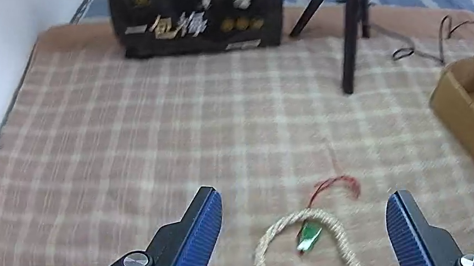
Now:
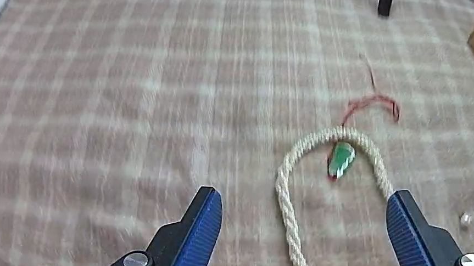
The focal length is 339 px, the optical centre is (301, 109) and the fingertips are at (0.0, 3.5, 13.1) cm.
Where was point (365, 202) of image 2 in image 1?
out of view
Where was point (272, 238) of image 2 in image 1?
out of view
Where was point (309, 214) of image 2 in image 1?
out of view
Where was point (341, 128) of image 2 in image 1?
[308, 210]
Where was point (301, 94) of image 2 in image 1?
[272, 183]
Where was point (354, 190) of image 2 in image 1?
[321, 262]
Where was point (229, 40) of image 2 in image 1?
[208, 138]
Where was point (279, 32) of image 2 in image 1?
[250, 125]
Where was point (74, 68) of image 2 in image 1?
[80, 170]
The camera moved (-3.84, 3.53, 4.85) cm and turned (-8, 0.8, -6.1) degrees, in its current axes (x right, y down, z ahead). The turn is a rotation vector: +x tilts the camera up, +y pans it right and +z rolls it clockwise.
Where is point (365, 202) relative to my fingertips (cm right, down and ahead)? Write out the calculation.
In image 1: out of view, so can't triangulate
Estimated depth ≈ 24.1 cm
Right of the camera ≈ 4.7 cm
Down from the camera ≈ 6.9 cm
Offset = (right, down, depth) − fingertips = (4.7, 6.9, 24.1) − (0.0, 3.5, 13.1) = (4.7, 3.4, 11.0) cm
Between the fingers? no
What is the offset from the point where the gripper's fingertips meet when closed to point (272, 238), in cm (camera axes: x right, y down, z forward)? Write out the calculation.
In image 1: out of view, so can't triangulate
Estimated depth ≈ 21.5 cm
Right of the camera ≈ -2.0 cm
Down from the camera ≈ 8.7 cm
Offset = (right, down, depth) − fingertips = (-2.0, 8.7, 21.5) − (0.0, 3.5, 13.1) = (-2.0, 5.2, 8.4) cm
Between the fingers? no
